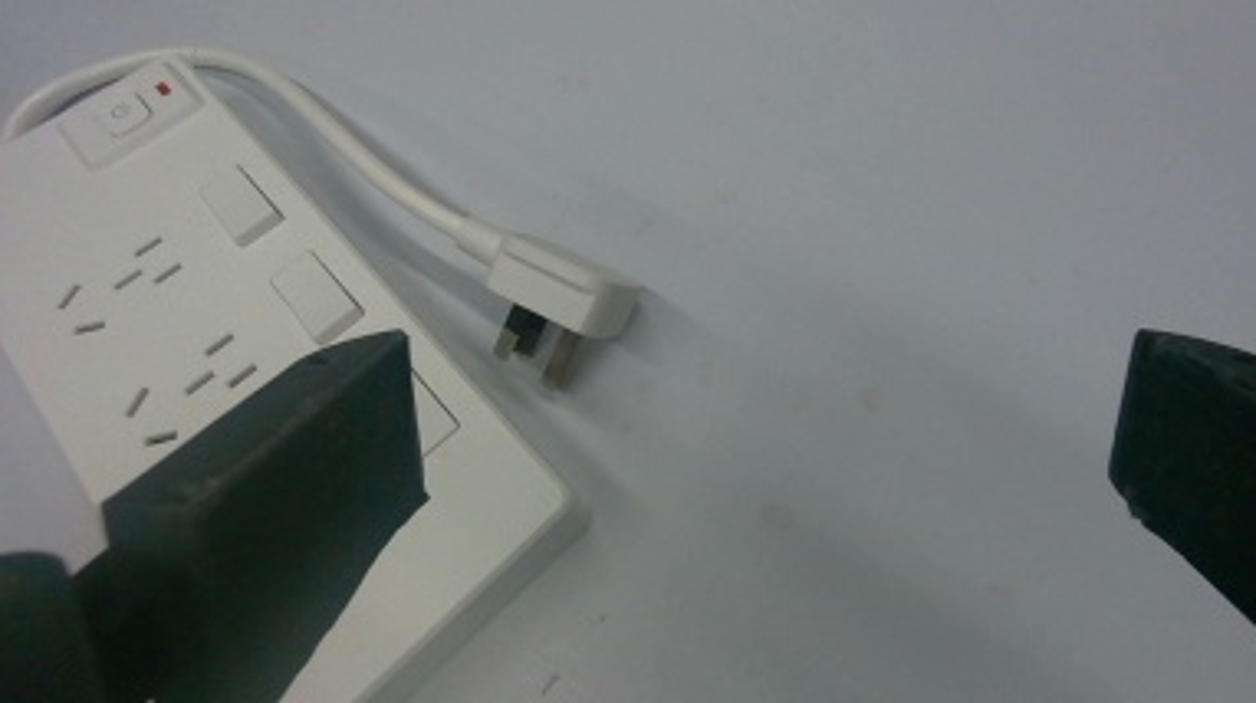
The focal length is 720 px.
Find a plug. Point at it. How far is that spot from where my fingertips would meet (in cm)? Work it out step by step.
Where the fingertips would meet: pixel (752, 349), depth: about 11.2 cm
Plug: pixel (563, 290), depth: about 18.4 cm
Forward = object depth - fingertip depth = 18.4 - 11.2 = 7.2 cm
Right of the fingertips: about -4.3 cm
Down from the fingertips: about -1.1 cm
Total distance = sqrt(forward^2 + right^2 + down^2) = sqrt(7.2^2 + (-4.3)^2 + (-1.1)^2) = 8.5 cm
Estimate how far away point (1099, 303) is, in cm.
21.4
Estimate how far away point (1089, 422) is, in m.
0.197
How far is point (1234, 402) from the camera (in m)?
0.074
